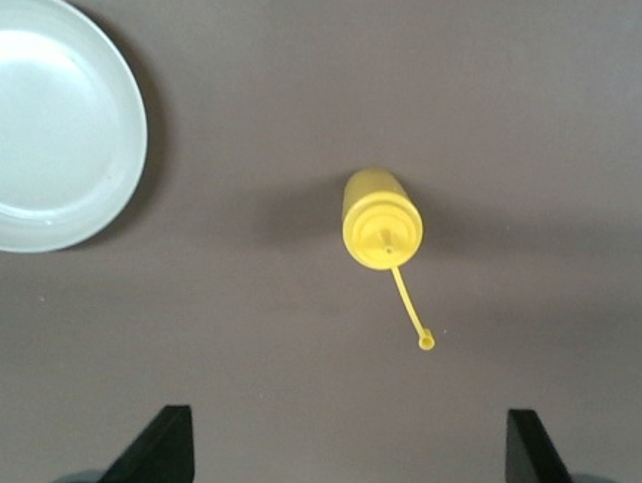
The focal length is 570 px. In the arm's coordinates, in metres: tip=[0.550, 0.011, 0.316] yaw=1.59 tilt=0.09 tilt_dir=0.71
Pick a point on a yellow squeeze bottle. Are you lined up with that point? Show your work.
Yellow squeeze bottle: pixel (383, 229)
Where the gripper would land: (352, 218)
Gap right in the picture ≈ 0.018 m
Gap up in the picture ≈ 0.021 m
Picture right, in the arm's axes = (cos(yaw), sin(yaw)) = (cos(1.59), sin(1.59)) = (-0.019, 1.000)
Picture up, in the arm's axes = (-sin(yaw), cos(yaw)) = (-1.000, -0.019)
Move = gap right × picture right + gap up × picture up = 0.018 × (-0.019, 1.000) + 0.021 × (-1.000, -0.019) = (-0.021, 0.018) m
New position = tip + move = (0.550, 0.011) + (-0.021, 0.018) = (0.529, 0.029) m
Length of the move = √((-0.021)² + 0.018²) = 0.028 m
Lined up (within 0.02 m)? 0.028 ≥ 0.02, so no
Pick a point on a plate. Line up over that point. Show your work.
Plate: pixel (34, 128)
Where the gripper would land: (352, 218)
Gap right in the picture ≈ -0.248 m
Gap up in the picture ≈ 0.078 m
Picture right, in the arm's axes = (cos(yaw), sin(yaw)) = (cos(1.59), sin(1.59)) = (-0.019, 1.000)
Picture up, in the arm's axes = (-sin(yaw), cos(yaw)) = (-1.000, -0.019)
Move = gap right × picture right + gap up × picture up = -0.248 × (-0.019, 1.000) + 0.078 × (-1.000, -0.019) = (-0.073, -0.249) m
New position = tip + move = (0.550, 0.011) + (-0.073, -0.249) = (0.477, -0.238) m
Length of the move = √((-0.073)² + (-0.249)²) = 0.259 m
Lined up to begin with (within 0.02 m)? 0.259 ≥ 0.02, so no
